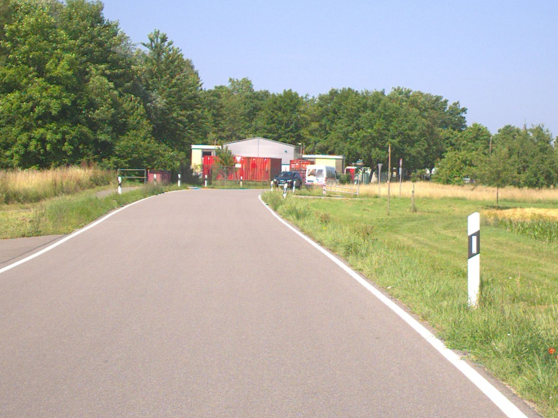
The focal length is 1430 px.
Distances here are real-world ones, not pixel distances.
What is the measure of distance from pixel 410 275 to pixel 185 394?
9992 mm

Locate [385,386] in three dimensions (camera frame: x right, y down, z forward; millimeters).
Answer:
(773, 1282, 10441)

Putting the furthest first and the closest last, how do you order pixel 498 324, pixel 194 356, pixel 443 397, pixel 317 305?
pixel 317 305
pixel 498 324
pixel 194 356
pixel 443 397

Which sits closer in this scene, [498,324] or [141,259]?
[498,324]

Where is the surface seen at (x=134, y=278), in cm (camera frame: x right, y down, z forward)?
(-209, 100, 2090)

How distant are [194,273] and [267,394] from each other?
39.0ft

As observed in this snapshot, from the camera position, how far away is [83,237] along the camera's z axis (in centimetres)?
3196

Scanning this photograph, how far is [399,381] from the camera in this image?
10.7 meters

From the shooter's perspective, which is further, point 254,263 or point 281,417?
point 254,263

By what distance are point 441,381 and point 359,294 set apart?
8005mm

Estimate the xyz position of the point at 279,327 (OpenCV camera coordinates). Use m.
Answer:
(0.01, 1.18, 14.45)

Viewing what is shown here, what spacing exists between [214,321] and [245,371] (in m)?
3.88

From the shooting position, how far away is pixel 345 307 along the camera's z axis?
1662cm

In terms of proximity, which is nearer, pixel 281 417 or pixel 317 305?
pixel 281 417

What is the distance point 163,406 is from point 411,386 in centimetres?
195

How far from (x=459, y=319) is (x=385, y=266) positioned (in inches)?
313

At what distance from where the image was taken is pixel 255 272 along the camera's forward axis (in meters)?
22.2

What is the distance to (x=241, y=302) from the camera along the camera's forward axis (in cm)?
1727

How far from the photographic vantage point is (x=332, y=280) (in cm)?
2065

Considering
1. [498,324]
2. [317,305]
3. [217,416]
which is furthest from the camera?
[317,305]

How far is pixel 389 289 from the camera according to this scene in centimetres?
1947

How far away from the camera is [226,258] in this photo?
83.2 ft

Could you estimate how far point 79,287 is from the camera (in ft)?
62.9
